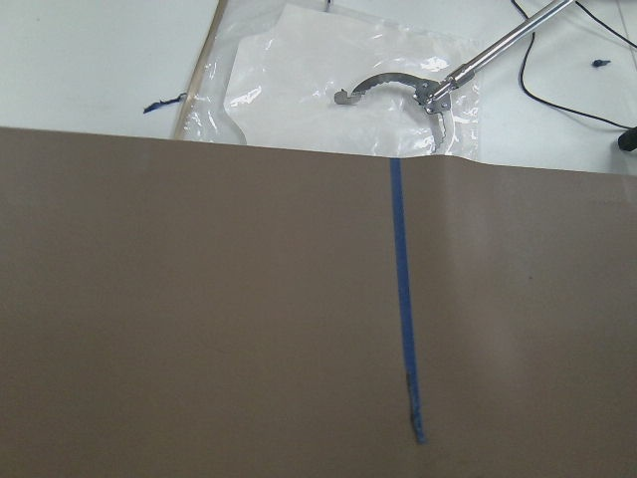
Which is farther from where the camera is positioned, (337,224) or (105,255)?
(337,224)

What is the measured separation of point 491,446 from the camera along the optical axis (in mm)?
376

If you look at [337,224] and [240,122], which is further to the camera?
[240,122]

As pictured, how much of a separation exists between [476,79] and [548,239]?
30.7cm

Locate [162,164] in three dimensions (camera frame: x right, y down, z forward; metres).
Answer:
(-0.146, -0.072, 0.432)

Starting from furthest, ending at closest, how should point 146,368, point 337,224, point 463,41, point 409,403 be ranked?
1. point 463,41
2. point 337,224
3. point 409,403
4. point 146,368

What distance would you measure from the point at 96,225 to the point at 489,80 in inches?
21.69

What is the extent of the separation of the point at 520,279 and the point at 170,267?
31.9 cm

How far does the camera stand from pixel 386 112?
2.002ft

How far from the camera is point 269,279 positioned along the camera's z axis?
1.342 ft

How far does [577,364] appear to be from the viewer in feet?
1.34

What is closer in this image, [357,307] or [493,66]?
[357,307]

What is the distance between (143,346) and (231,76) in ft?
1.24

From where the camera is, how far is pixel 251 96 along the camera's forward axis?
23.63 inches

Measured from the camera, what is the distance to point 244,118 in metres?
0.59

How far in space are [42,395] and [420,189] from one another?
0.36 metres

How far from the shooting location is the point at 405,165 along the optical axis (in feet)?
1.54

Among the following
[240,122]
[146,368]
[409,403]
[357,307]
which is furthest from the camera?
[240,122]

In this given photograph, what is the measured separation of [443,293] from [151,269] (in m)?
0.26

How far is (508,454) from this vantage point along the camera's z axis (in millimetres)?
375

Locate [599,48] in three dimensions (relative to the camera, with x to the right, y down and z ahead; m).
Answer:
(0.429, -0.296, 0.704)

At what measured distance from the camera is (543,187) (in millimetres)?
474

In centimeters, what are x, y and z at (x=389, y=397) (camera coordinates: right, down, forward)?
(5.8, 12.9, 38.3)
